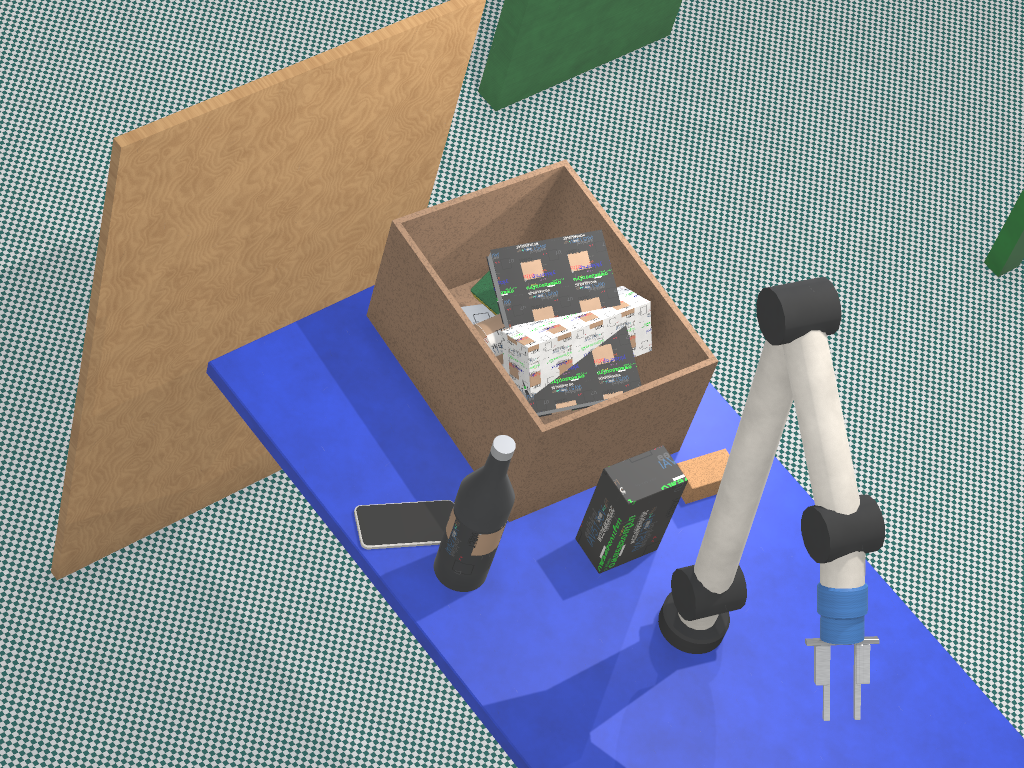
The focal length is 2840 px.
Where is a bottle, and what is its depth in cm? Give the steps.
Position in the image: (477, 521)
Opposite edges: (454, 503), (506, 522)
Span in the image = √((506 − 454)² + (522 − 503)²) = 55 px
Real span ≈ 7.3 cm
Distance = focal length × real span ÷ span in the image = 2840 × 7.3 ÷ 55 = 376.9 cm
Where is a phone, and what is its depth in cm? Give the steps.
Position in the image: (402, 523)
Opposite edges: (357, 527), (446, 522)
Span in the image = √((446 − 357)² + (527 − 522)²) = 89 px
Real span ≈ 12.7 cm
Distance = focal length × real span ÷ span in the image = 2840 × 12.7 ÷ 89 = 405.3 cm
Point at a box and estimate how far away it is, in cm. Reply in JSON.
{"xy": [703, 475], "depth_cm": 407.5}
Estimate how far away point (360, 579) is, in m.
5.003
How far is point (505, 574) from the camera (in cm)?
395.0
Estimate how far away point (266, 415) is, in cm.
402.8
